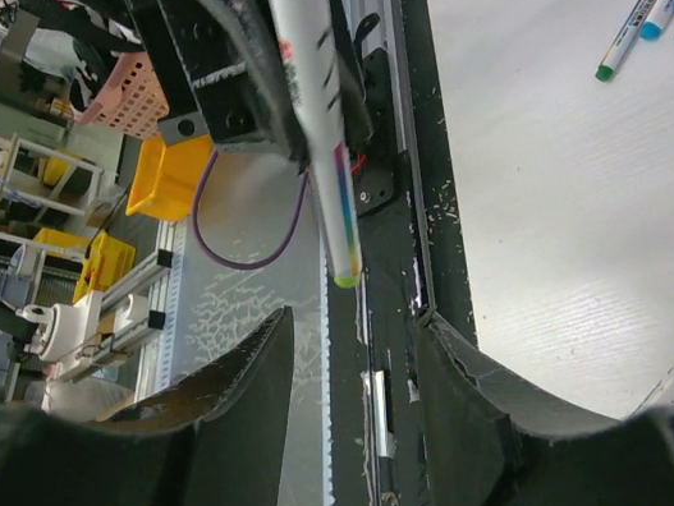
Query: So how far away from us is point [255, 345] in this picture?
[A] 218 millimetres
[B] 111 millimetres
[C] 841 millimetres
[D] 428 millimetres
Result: [B]
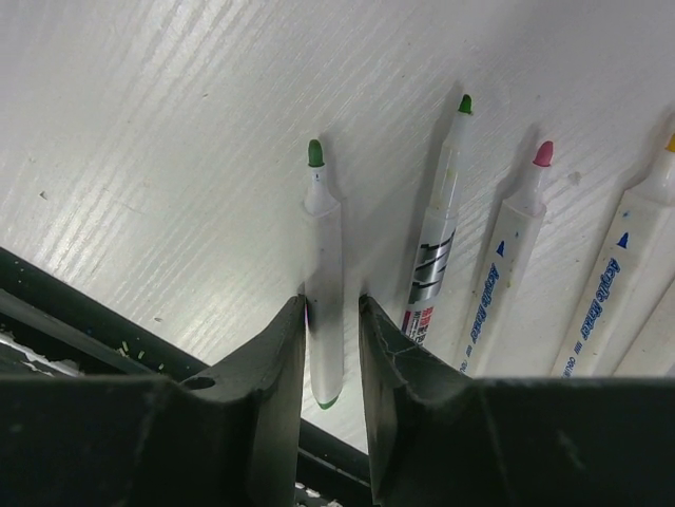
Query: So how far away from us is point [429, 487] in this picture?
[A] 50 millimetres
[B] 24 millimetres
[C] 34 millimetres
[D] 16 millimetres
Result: [A]
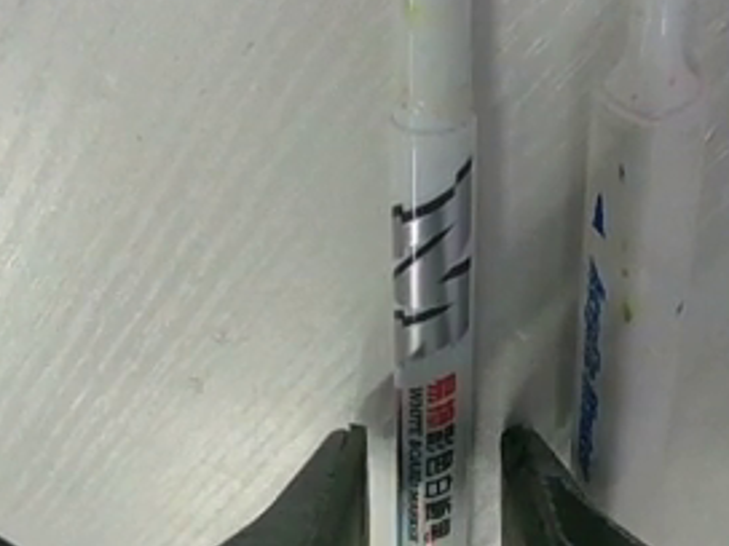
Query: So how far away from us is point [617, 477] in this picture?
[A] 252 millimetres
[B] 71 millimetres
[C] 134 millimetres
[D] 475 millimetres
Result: [C]
